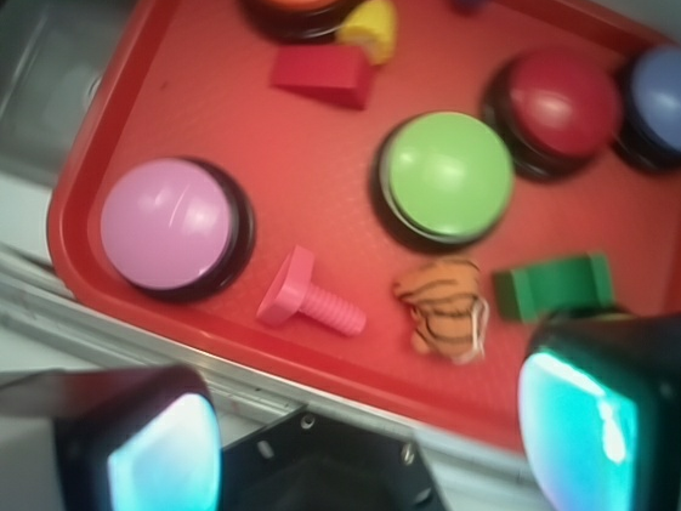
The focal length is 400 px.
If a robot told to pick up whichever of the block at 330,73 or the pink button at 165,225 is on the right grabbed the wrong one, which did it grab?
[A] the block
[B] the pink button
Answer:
B
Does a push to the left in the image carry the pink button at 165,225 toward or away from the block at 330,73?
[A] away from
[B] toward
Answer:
A
